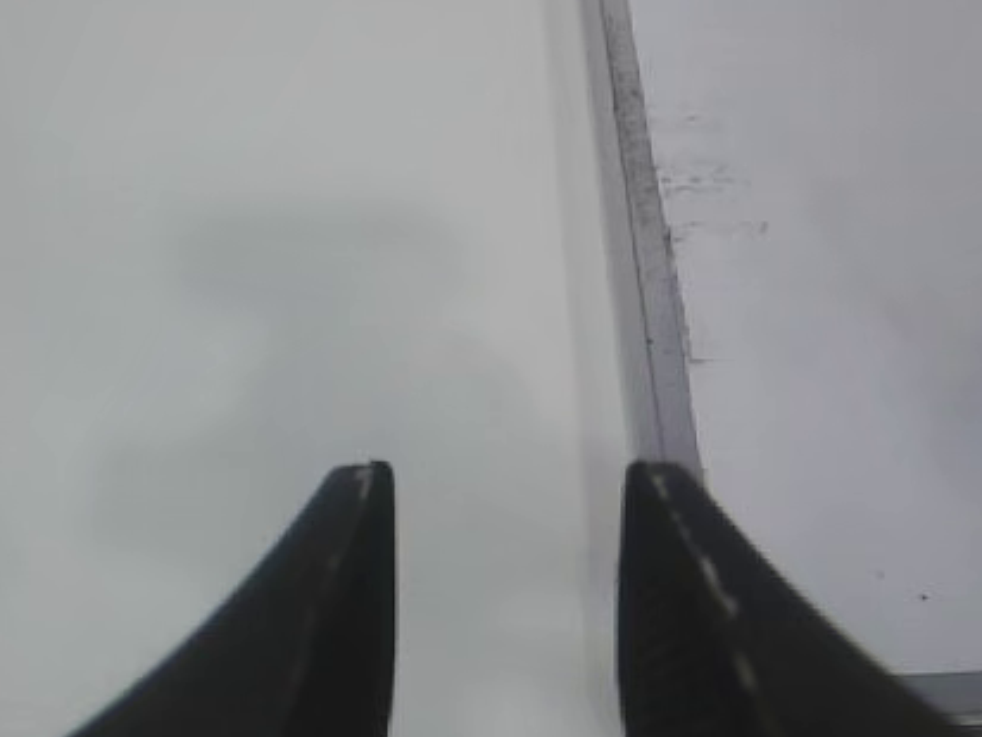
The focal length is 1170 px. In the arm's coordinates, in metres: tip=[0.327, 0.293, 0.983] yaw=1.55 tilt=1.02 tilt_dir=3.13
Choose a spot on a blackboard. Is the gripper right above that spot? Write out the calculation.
Blackboard: pixel (640, 219)
Where the gripper would land: below the image
Gap right in the image ~ 0.047 m
Gap up in the image ~ 0.207 m
Image right, in the arm's axes = (cos(yaw), sin(yaw)) = (cos(1.55), sin(1.55)) = (0.021, 1.000)
Image up, in the arm's axes = (-sin(yaw), cos(yaw)) = (-1.000, 0.021)
Move = gap right * image right + gap up * image up = 0.047 * (0.021, 1.000) + 0.207 * (-1.000, 0.021) = (-0.206, 0.051) m
Target = tip + move = (0.327, 0.293) + (-0.206, 0.051) = (0.121, 0.344) m
Length of the move = sqrt((-0.206)**2 + 0.051**2) = 0.212 m
Lined up (within 0.02 m)? 0.212 >= 0.02, so no
